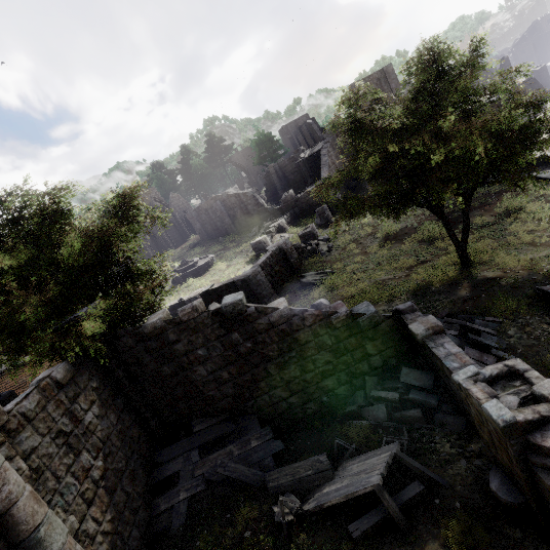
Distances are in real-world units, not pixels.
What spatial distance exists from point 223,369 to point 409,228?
55.4ft

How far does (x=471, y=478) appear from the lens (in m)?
7.56

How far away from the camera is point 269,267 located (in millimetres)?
21924

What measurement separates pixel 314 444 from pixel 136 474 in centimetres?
513

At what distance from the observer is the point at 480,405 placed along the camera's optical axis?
5.84 metres

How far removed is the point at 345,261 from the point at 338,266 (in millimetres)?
858

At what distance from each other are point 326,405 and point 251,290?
10.3 meters

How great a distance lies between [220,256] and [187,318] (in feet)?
88.3

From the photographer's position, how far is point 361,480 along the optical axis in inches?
294

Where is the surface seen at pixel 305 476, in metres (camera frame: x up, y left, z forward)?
(-5.25, -0.79, 8.92)

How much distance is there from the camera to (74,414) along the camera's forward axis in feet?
27.7

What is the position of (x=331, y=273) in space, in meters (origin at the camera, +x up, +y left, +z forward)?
(0.16, -3.62, 20.93)

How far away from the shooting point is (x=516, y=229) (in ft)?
54.6

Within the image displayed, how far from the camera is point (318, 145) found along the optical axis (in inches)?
1647

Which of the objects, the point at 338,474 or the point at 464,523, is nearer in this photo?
the point at 464,523

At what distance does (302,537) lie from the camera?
7679 mm

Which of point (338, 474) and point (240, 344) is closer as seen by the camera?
point (338, 474)

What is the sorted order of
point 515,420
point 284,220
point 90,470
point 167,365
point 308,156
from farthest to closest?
point 308,156
point 284,220
point 167,365
point 90,470
point 515,420

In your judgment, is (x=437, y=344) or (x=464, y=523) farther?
(x=437, y=344)

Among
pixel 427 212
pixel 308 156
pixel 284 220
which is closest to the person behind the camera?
pixel 427 212

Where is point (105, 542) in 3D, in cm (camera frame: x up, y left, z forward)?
(-599, 383, 774)

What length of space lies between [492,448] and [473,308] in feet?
24.1

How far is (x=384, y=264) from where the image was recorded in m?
19.8
